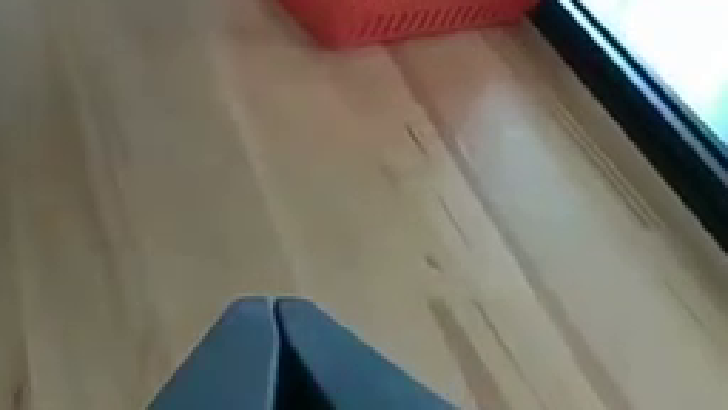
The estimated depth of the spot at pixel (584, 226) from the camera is 38 cm.
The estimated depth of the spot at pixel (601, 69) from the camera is 46 cm.
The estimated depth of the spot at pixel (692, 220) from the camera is 41 cm.
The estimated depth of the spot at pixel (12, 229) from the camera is 29 cm.
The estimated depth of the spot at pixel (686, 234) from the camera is 40 cm.
